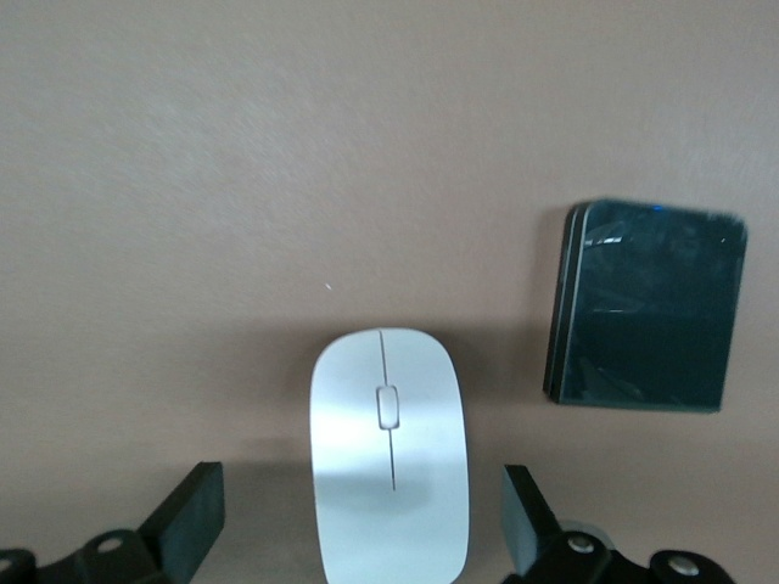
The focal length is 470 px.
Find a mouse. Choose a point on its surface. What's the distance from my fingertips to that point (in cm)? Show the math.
Where the fingertips would meet: at (363, 475), depth: about 16.4 cm
Mouse: at (387, 422), depth: about 16.4 cm
Ahead = object depth - fingertip depth = 16.4 - 16.4 = 0.0 cm
Right of the fingertips: about 0.8 cm
Down from the fingertips: about -1.9 cm
Straight-line distance = sqrt(ahead^2 + right^2 + down^2) = sqrt(0.0^2 + 0.8^2 + (-1.9)^2) = 2.1 cm
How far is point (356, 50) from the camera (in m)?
0.180
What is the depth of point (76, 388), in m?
0.182
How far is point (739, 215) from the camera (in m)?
0.207
